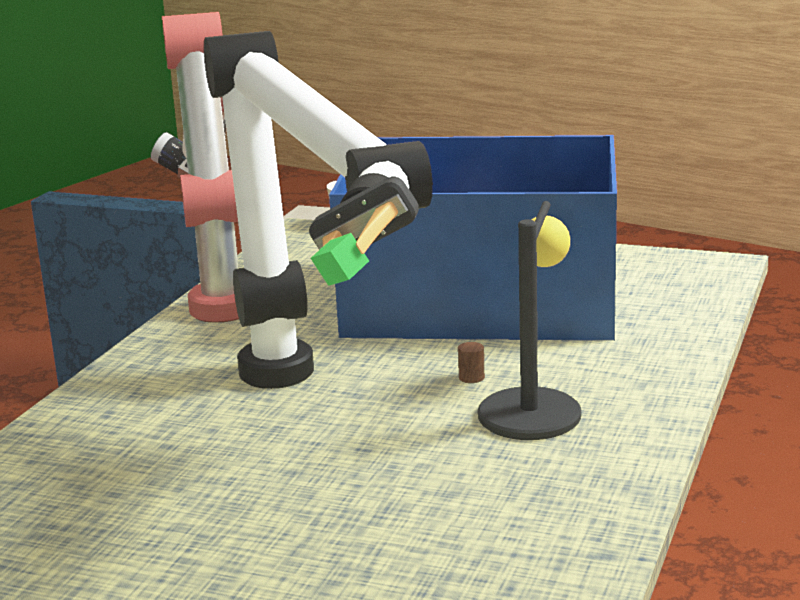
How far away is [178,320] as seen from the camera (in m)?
2.132

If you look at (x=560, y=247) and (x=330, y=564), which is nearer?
(x=330, y=564)

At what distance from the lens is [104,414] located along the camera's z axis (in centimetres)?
183.9

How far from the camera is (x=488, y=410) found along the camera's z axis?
5.801 ft

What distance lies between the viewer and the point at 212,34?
6.793 ft

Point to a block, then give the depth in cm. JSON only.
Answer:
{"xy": [339, 259], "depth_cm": 140.3}

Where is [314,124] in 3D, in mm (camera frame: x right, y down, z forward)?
(-104, -214, 1701)

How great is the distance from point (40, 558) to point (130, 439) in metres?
0.279

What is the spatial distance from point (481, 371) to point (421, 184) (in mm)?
351

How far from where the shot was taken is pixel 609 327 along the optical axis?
1981 mm

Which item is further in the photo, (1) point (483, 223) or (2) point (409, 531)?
(1) point (483, 223)

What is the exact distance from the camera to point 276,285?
1.854 m

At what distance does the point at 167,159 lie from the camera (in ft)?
8.024

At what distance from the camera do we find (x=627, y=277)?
2.216 m

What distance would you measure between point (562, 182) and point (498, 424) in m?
0.608

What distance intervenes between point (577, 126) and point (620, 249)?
9.625 feet

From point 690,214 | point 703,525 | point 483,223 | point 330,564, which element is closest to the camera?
point 330,564

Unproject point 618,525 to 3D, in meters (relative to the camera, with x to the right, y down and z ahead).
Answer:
(0.239, 0.247, 1.525)
